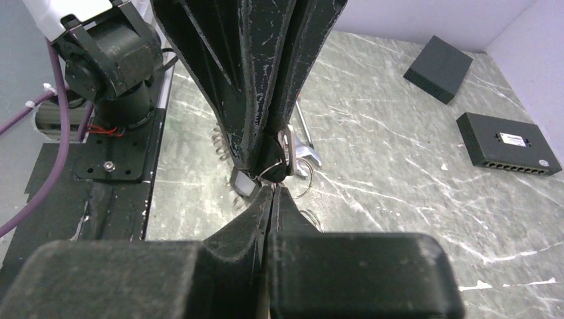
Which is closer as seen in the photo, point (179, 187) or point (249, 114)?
point (249, 114)

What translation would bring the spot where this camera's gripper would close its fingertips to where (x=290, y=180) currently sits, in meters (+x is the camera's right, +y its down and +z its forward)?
(0.010, 0.012, 0.243)

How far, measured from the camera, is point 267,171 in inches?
5.00

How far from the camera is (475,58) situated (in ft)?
2.195

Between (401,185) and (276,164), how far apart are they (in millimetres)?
355

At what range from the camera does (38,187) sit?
0.312 meters

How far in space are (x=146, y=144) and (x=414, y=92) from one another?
0.473 m

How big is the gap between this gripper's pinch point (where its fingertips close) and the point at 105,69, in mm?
217

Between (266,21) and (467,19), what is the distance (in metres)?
0.738

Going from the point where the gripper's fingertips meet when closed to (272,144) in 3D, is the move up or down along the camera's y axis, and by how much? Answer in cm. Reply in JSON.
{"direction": "up", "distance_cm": 2.4}

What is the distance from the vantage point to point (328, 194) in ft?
1.295

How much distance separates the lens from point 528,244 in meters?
0.424

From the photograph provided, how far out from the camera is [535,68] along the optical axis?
60.0cm

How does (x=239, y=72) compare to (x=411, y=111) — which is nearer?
(x=239, y=72)

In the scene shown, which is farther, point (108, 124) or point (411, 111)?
point (411, 111)

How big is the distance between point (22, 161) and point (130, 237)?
0.155 metres

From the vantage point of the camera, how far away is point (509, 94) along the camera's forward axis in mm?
622

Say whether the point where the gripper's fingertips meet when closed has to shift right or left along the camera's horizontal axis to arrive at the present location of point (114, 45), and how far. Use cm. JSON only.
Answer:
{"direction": "left", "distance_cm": 15.5}

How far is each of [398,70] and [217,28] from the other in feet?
1.800

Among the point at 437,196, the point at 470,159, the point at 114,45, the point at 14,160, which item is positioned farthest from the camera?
the point at 470,159

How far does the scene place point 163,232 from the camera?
12.70 inches

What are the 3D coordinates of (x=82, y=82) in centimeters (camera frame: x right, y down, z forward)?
(-19.8, -7.4, 27.6)

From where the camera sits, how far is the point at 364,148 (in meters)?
0.451

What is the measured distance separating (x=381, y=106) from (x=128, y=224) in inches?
16.76

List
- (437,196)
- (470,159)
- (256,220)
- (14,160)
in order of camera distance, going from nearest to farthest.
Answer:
(256,220), (14,160), (437,196), (470,159)

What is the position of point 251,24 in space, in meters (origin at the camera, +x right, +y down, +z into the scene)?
(-0.010, -0.038, 0.082)

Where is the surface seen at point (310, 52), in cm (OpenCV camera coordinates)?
(0.8, -3.7, 10.2)
